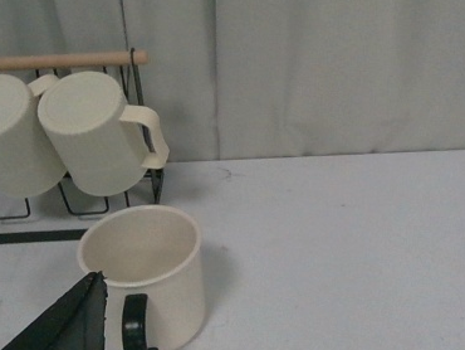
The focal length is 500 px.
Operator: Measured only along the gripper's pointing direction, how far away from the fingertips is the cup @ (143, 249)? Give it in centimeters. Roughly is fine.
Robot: approximately 27 cm
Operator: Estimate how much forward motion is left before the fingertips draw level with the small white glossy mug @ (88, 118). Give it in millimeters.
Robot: approximately 309 mm
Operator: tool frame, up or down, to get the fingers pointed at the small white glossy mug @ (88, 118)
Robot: down
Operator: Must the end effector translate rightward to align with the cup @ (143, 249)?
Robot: no
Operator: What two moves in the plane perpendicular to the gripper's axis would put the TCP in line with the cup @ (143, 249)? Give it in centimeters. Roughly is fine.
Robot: 10 cm left; 22 cm down
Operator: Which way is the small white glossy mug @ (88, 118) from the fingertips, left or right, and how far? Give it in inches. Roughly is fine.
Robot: 6 in left
